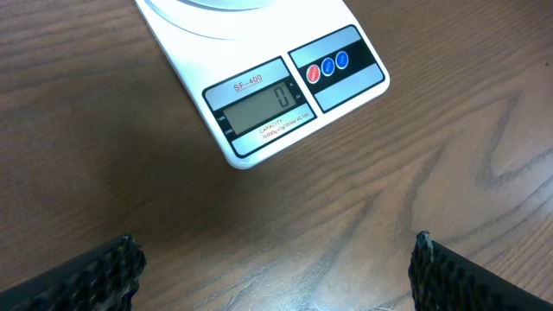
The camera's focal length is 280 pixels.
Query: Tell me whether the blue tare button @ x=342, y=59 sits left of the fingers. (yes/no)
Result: No.
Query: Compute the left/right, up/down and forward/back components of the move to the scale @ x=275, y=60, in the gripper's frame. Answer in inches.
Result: Left: 0.1 in, up: 1.7 in, forward: 5.9 in.
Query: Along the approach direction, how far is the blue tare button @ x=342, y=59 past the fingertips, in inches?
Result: 6.5 in.
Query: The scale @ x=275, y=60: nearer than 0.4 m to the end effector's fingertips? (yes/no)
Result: Yes.
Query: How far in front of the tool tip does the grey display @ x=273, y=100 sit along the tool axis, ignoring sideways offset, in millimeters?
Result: 132 mm.
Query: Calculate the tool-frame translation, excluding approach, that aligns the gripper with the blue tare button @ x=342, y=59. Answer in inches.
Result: Right: 2.0 in, up: 1.7 in.
